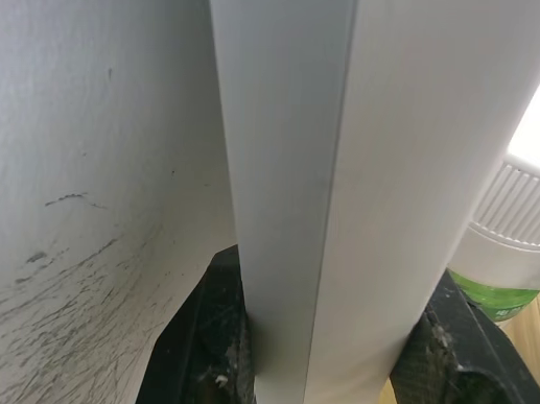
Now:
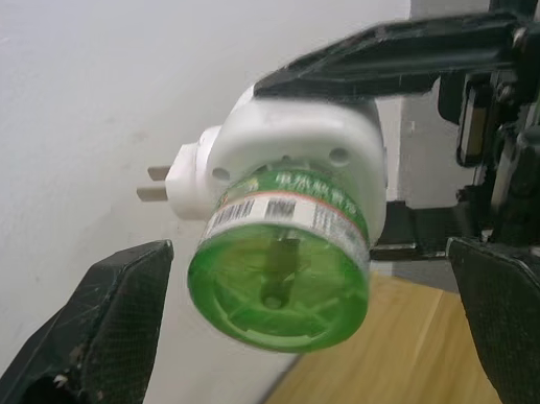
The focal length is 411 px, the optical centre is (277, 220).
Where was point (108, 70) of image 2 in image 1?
out of view
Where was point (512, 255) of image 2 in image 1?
on the gripper
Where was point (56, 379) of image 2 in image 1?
on the gripper
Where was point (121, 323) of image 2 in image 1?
on the gripper
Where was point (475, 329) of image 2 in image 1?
on the gripper
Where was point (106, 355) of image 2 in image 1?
on the gripper
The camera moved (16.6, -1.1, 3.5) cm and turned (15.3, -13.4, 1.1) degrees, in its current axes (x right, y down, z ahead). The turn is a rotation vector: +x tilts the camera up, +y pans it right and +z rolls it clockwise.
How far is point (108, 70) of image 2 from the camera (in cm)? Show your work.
In image 1: out of view, so can't triangulate
Depth ≈ 27.9 cm
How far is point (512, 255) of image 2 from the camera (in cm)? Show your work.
In image 1: it moves with the camera, so can't triangulate
Depth ≈ 8.0 cm
